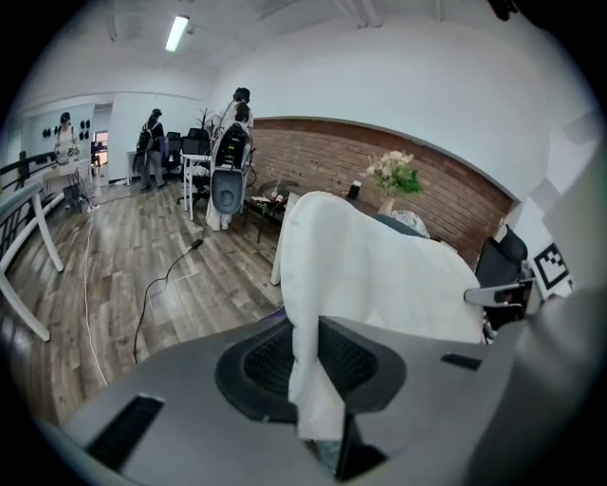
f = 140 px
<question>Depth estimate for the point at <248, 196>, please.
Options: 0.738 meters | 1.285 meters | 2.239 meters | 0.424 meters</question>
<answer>2.239 meters</answer>
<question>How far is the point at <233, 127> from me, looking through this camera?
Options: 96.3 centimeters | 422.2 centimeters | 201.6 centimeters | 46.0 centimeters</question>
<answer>96.3 centimeters</answer>
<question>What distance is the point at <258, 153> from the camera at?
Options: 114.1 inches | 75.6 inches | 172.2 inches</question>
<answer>75.6 inches</answer>
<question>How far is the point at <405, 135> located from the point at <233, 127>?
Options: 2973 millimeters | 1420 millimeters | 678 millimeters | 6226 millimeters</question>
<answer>1420 millimeters</answer>
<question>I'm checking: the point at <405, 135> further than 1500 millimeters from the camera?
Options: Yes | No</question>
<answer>No</answer>
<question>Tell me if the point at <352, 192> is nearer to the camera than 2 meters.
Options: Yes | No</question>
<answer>Yes</answer>
